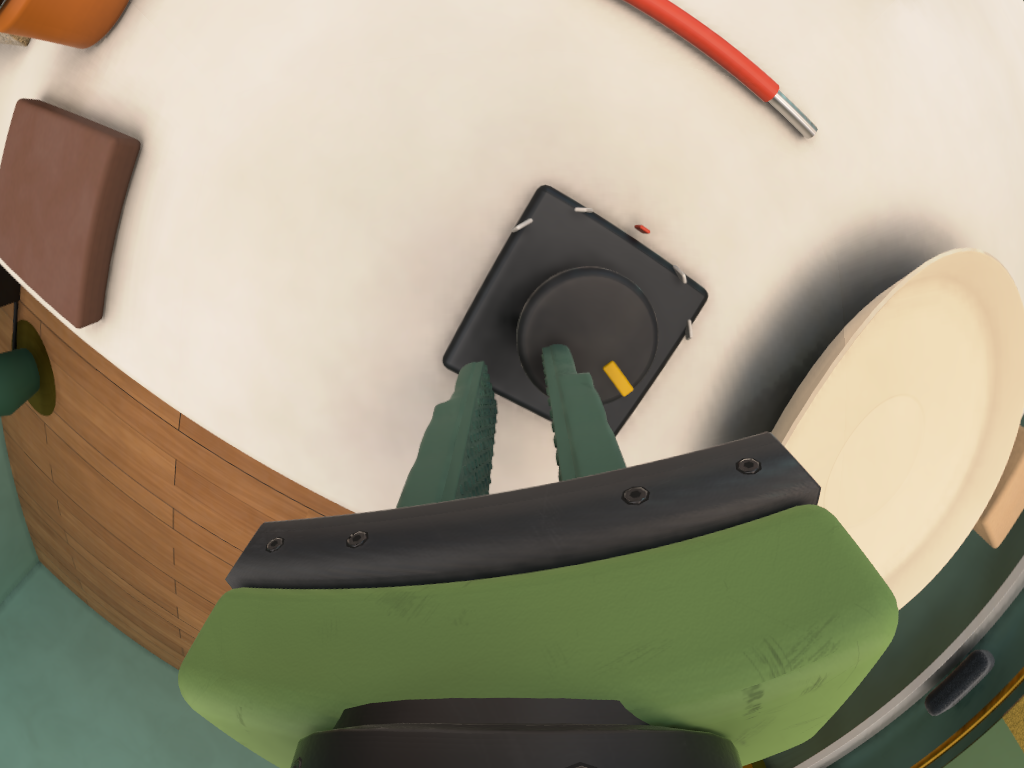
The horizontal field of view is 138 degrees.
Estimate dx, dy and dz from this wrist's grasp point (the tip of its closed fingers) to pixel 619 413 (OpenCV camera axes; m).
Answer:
(0.054, 0.018, 0.036)

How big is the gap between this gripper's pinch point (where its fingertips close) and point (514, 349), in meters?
0.03

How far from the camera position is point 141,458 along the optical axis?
1.12m

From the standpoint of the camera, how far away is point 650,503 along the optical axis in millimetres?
64

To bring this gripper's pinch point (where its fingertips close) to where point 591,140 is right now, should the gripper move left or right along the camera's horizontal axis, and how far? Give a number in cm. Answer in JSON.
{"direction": "right", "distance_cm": 3.5}

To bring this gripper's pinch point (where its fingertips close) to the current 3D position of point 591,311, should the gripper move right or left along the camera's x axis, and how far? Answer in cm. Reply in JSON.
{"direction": "right", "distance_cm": 3.0}

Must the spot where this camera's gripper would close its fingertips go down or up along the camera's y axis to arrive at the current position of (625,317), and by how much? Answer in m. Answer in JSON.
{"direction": "up", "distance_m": 0.026}

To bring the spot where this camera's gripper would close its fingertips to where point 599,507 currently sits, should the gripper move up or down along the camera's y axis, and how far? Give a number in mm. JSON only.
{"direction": "down", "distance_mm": 22}

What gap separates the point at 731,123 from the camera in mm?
174

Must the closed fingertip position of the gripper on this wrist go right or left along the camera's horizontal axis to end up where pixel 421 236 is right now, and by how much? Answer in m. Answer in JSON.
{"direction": "left", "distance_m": 0.047}

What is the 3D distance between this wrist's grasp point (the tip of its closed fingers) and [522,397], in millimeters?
32

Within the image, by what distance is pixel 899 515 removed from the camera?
0.876 ft

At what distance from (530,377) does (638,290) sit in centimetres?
6.0

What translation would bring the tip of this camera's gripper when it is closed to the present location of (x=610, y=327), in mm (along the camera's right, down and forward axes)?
(39, -22, -8)

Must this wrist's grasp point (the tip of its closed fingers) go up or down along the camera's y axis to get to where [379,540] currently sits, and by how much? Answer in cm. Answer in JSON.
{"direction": "down", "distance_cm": 3.0}

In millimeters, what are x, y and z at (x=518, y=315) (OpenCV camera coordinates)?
(3, -33, 201)

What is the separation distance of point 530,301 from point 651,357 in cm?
6.0

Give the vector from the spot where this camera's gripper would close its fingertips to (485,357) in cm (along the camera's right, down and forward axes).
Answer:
(-1.6, -1.1, 2.3)

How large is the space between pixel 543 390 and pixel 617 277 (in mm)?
59

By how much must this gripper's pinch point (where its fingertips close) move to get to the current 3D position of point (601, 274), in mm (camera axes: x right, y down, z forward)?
(34, -43, -16)
